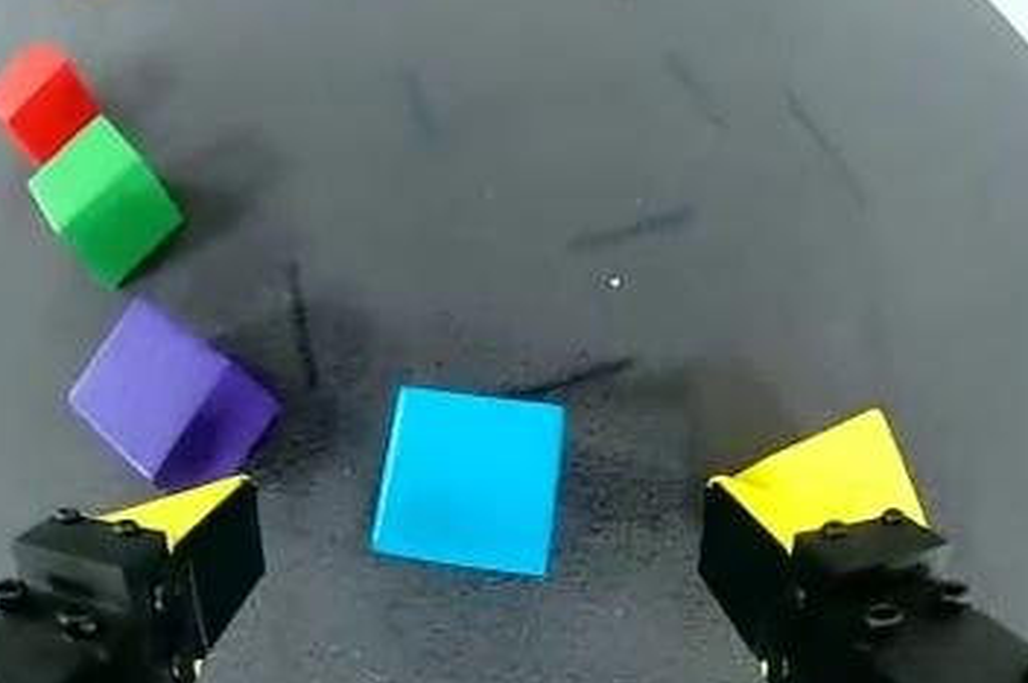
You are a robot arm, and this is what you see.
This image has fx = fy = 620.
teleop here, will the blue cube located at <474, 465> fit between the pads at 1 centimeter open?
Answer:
no
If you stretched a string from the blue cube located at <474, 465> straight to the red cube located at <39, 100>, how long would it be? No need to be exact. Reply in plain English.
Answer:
Close to 18 centimeters.
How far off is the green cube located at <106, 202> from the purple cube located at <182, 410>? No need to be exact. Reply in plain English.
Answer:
Straight line: 7 centimeters.
